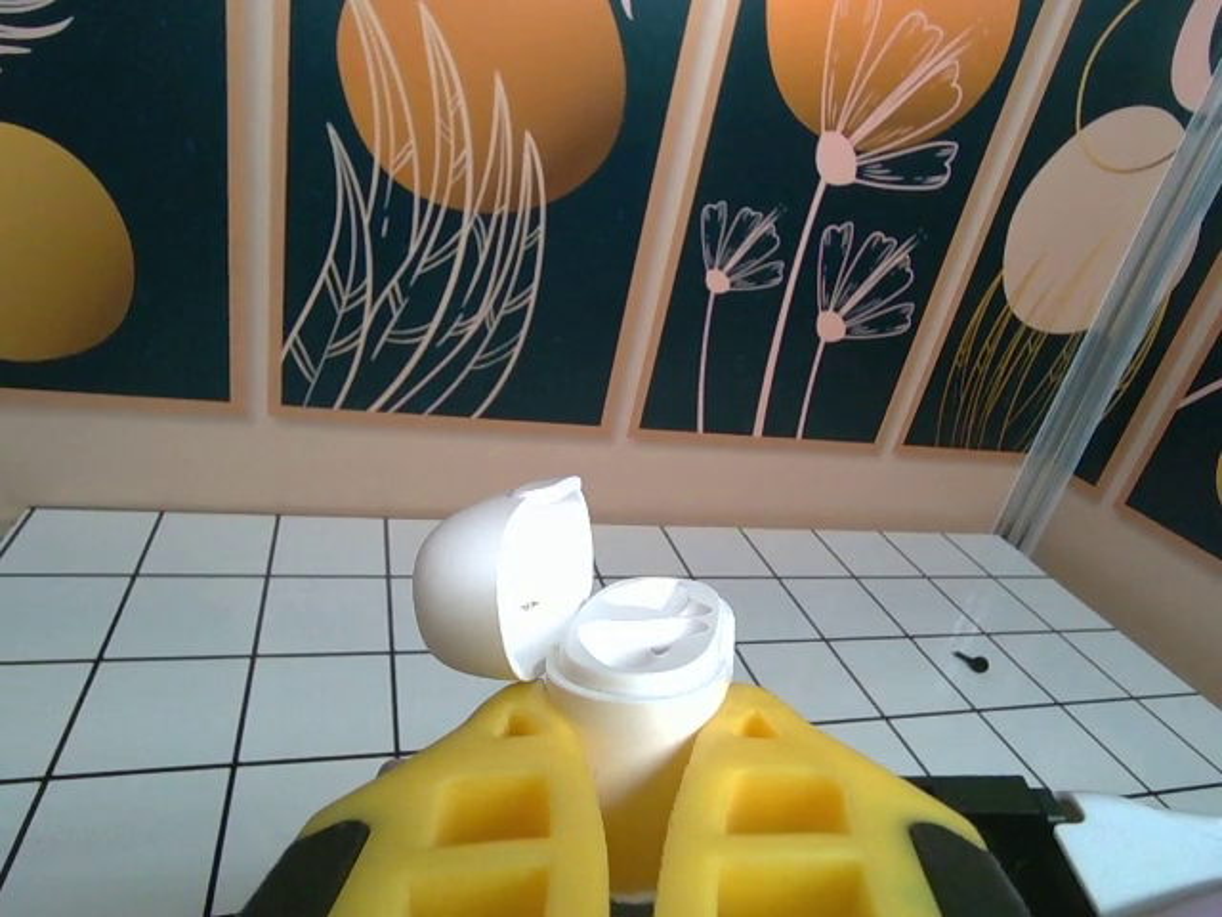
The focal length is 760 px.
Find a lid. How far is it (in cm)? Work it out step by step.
Position in the image: (503, 577)
Edge pixels: (492, 499), (519, 678)
Size in pixels = sqrt((519 - 492)^2 + (678 - 499)^2) = 181 px
Real size ≈ 2.1 cm
Distance from the camera = focal length * real size / size in pixels = 760 * 2.1 / 181 = 8.8 cm
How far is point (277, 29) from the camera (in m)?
0.552
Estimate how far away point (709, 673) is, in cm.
8.5
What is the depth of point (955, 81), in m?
0.723
